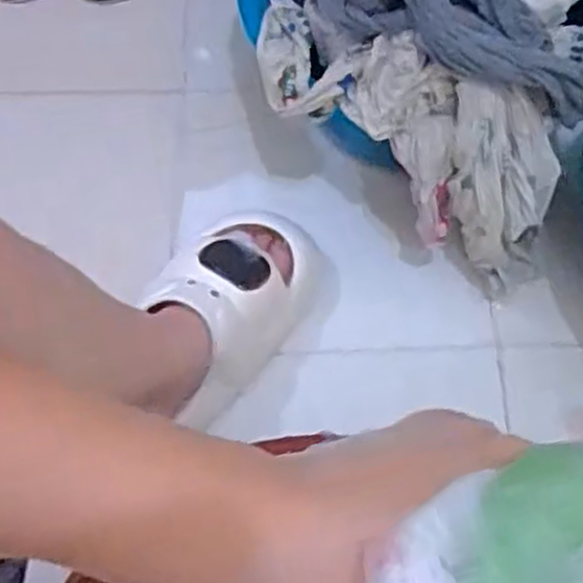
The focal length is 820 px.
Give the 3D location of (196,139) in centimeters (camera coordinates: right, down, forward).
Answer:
(-9.7, -16.2, 88.0)

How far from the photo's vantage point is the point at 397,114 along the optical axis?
66.0 centimetres

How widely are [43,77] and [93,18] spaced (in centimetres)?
9.8

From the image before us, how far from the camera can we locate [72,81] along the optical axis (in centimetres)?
90.6

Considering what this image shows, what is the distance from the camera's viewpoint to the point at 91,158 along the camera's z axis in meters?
0.902

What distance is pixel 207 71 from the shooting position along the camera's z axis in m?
0.906

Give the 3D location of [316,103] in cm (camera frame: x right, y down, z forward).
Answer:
(2.2, -15.7, 68.1)

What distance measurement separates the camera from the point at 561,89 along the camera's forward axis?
0.642m

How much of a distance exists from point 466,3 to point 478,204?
17.5 centimetres

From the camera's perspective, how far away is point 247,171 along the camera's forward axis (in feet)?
2.834

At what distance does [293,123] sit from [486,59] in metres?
0.280

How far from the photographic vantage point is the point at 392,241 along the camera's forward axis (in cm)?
84.8

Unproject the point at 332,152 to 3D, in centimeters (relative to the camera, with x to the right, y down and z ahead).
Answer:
(4.4, -14.6, 85.4)

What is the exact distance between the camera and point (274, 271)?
0.722 metres

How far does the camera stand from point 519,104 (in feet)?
2.129
